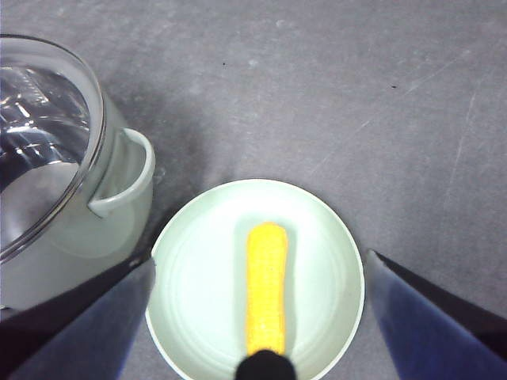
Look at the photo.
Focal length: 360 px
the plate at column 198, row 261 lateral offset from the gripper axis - left by 6 cm
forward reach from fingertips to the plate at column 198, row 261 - 19 cm
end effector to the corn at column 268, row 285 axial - 14 cm
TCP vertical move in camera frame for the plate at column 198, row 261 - down
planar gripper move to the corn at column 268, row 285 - right by 1 cm, then down by 12 cm
